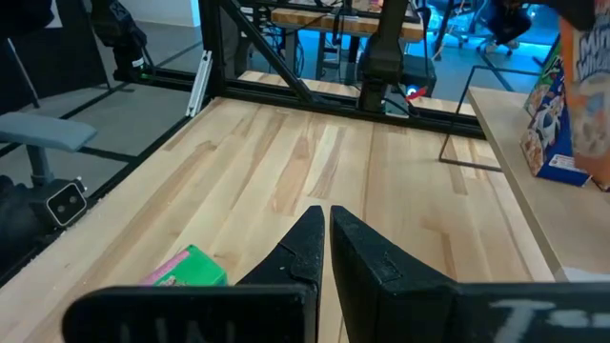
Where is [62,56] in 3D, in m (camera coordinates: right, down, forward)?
(-2.205, -1.040, 2.794)

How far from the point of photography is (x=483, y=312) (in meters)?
0.035

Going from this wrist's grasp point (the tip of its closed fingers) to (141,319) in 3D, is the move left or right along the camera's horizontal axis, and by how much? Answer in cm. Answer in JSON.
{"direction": "left", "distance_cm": 2.9}

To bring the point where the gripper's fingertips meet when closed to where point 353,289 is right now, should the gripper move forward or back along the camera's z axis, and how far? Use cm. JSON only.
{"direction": "back", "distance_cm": 3.3}

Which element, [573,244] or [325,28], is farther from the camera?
[325,28]

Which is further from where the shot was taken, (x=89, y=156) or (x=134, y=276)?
(x=89, y=156)

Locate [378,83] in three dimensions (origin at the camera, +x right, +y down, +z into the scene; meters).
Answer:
(0.160, -0.186, 0.660)

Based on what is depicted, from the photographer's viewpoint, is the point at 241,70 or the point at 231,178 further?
the point at 241,70

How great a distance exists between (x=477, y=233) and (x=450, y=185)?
4.31 inches

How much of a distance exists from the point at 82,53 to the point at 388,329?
3728 mm

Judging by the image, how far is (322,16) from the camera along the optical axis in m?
1.717

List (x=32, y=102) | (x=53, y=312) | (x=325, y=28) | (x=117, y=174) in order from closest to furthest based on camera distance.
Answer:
(x=53, y=312)
(x=117, y=174)
(x=325, y=28)
(x=32, y=102)

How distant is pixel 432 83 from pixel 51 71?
3.242m

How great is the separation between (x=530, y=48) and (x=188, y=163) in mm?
4979

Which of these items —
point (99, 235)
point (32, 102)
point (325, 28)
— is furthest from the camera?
point (32, 102)

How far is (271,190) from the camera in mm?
491

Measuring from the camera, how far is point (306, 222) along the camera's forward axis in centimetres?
9.0

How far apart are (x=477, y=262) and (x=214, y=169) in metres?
0.415

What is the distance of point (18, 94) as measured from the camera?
8.692 feet

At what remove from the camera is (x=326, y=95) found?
0.753 metres

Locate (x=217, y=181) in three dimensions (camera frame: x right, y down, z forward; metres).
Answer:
(-0.139, 0.017, 0.500)

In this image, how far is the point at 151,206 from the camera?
0.444m

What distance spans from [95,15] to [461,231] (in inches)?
33.79

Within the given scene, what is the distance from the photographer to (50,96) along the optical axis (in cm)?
283.7

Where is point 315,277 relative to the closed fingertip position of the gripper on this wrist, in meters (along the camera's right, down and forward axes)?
(-0.008, 0.003, -0.048)

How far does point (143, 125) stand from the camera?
8.226ft

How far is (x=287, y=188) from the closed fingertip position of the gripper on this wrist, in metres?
0.391
